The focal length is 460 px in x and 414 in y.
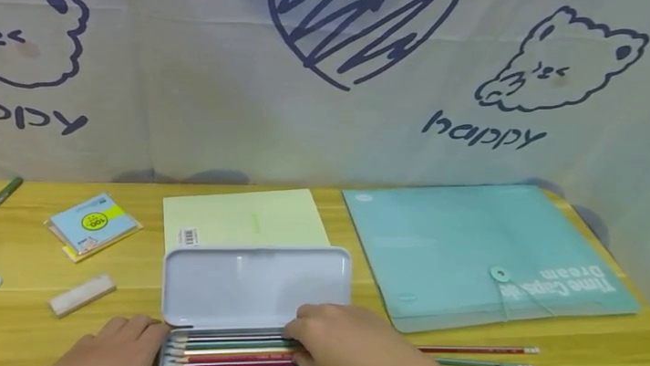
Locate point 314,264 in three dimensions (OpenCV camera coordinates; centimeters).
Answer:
(-1.3, 9.8, 50.9)

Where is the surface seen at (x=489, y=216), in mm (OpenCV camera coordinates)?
(238, 53, 707)

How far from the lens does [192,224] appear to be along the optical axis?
0.581 meters

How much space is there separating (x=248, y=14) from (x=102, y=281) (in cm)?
35.3

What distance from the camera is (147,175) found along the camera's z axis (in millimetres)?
618

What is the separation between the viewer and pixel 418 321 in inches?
21.68

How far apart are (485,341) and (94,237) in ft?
1.565

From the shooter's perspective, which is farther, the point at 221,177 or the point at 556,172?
the point at 556,172

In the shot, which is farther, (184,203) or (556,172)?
(556,172)

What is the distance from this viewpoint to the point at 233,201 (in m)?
0.625

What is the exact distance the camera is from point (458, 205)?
28.02 inches

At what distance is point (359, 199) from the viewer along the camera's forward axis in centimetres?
68.3

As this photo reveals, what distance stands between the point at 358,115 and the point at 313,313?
0.271 m

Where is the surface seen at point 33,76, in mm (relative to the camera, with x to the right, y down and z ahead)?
(-314, -127, 455)

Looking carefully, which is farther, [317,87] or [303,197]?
[303,197]

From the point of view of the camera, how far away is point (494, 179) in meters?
0.760

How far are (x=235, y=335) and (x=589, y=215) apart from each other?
1.898 ft

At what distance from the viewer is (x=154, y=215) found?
1.912 ft

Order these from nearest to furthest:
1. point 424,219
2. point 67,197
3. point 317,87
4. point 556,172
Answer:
point 317,87
point 67,197
point 424,219
point 556,172

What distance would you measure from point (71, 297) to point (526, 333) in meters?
0.513

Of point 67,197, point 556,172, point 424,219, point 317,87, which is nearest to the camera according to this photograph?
point 317,87

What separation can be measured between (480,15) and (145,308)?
48.5 cm

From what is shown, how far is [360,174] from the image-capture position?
2.232ft
